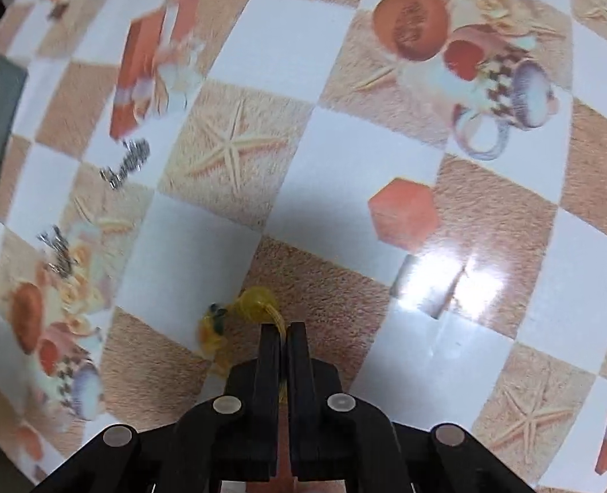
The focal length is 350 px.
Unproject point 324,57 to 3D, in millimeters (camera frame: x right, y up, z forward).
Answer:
(12, 96, 162)

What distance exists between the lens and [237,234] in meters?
0.163

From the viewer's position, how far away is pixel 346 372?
0.496 ft

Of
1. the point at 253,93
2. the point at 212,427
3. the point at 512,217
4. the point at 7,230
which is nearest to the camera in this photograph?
the point at 212,427

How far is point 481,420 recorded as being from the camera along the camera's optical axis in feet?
0.455

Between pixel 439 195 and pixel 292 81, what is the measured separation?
90 millimetres

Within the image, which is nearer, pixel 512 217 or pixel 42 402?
pixel 512 217

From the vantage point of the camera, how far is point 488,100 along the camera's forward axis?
0.483 feet

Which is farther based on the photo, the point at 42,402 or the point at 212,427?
the point at 42,402

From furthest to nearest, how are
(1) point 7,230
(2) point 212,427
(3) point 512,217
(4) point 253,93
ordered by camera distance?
(1) point 7,230
(4) point 253,93
(3) point 512,217
(2) point 212,427

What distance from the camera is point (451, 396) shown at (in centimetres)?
14.2

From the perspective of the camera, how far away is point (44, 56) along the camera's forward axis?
0.200 metres

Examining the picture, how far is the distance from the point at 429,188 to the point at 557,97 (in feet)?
0.319

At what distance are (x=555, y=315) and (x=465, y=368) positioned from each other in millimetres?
53

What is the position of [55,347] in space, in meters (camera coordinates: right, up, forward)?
(-0.158, -0.066, 0.179)

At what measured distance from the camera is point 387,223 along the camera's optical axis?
153 millimetres

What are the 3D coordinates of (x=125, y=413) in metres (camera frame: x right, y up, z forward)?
(-0.101, -0.097, 0.168)

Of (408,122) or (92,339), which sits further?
(92,339)

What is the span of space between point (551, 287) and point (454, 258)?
0.054 metres

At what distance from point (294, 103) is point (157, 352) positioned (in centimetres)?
14.5

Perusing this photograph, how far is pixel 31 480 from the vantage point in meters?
0.179

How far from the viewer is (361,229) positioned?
15.4cm

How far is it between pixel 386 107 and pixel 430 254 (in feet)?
0.235
